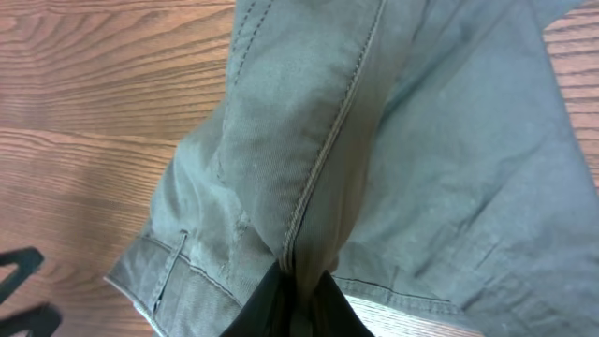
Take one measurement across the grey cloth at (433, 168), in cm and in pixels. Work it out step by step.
Actual size ≈ 33.6 cm
Edge pixels: (167, 168), (587, 168)
Size in the image = 587 - 167 = 420 px
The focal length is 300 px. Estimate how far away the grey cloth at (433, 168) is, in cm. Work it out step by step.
Distance from the camera = focal length · actual size / size in the image = 300 · 33.6 / 420 = 24.0 cm
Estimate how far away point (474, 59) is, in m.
0.211
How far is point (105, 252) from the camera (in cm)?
34.3
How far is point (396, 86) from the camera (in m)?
0.227
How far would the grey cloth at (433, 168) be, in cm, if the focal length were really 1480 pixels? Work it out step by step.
Distance from the camera = focal length · actual size / size in the image = 1480 · 33.6 / 420 = 118.4 cm
